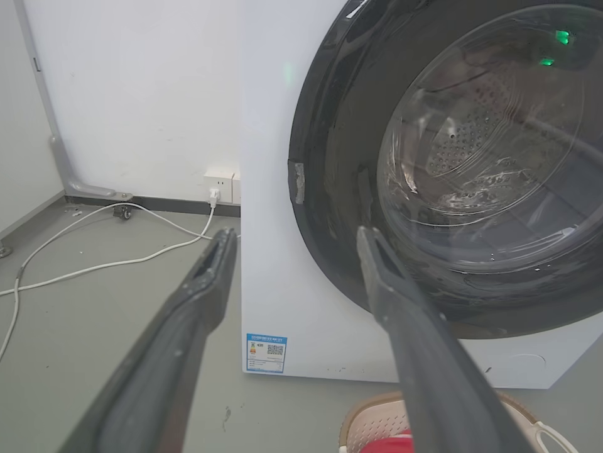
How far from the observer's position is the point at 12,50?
2.473 feet

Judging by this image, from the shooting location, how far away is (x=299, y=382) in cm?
61.7

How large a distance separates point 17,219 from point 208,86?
67.2cm

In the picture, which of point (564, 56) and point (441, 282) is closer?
point (564, 56)

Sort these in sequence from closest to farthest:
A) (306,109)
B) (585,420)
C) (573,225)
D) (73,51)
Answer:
(306,109) → (573,225) → (585,420) → (73,51)

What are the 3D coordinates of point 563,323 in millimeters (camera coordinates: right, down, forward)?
(368, 136, 420)

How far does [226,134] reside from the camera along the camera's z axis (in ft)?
3.184

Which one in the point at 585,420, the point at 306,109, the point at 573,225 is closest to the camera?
the point at 306,109

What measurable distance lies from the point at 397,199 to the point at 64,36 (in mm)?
1002

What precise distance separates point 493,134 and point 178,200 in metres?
1.007

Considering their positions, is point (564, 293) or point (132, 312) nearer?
point (564, 293)

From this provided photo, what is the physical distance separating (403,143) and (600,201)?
26.1 cm

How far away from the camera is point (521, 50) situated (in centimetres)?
29.7

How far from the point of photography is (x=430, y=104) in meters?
0.337

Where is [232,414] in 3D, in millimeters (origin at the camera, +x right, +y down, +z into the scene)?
(-125, 340, 562)

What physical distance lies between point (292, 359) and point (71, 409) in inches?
16.13

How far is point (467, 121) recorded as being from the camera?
14.14 inches

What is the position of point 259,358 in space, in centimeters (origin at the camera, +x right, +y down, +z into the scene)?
(-7.8, 24.1, 56.8)

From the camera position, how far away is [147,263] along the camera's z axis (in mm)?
890

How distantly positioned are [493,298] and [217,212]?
913 millimetres

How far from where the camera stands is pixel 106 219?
105.0 cm

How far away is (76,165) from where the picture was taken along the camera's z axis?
1.024 meters

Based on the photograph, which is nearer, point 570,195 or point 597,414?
point 570,195
